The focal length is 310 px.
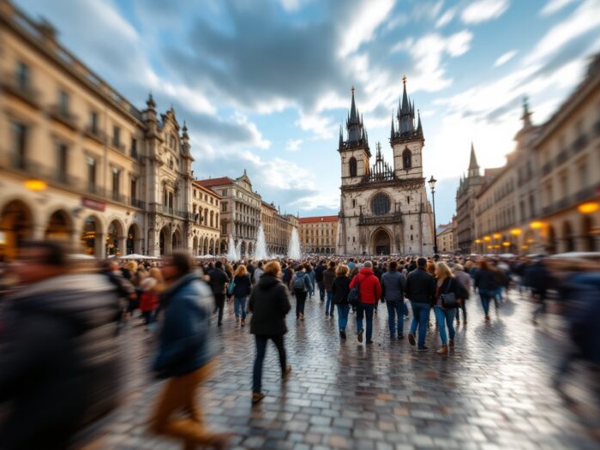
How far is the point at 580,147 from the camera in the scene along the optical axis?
21.3m

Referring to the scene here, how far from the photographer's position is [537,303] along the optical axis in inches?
497

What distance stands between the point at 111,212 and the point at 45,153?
6.97 meters

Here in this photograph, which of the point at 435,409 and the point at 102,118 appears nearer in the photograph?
the point at 435,409

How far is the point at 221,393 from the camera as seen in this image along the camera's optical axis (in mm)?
4572

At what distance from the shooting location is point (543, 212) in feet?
89.5

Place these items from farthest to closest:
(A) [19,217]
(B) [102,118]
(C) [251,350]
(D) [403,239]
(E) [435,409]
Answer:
(D) [403,239] → (B) [102,118] → (A) [19,217] → (C) [251,350] → (E) [435,409]

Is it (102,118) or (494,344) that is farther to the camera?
(102,118)

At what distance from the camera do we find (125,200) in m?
25.4

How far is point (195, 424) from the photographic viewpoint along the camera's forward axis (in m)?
2.84

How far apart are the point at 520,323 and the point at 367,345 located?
5573mm

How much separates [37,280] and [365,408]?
400 centimetres

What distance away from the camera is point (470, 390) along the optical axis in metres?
4.77

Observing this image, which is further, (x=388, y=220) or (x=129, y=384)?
(x=388, y=220)

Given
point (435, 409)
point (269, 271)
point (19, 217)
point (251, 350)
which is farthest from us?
point (19, 217)

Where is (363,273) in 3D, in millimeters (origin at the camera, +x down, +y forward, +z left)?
(1194, 7610, -1527)

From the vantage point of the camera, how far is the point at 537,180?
28.9m

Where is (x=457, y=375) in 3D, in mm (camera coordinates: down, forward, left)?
(2567, 5387, -2682)

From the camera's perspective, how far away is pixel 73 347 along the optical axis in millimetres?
1855

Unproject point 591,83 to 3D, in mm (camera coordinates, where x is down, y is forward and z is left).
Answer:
(-8541, 19301, -17576)

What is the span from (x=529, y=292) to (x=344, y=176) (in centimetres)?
5543

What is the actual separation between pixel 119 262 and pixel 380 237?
2146 inches

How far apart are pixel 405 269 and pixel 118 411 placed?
41.6 ft
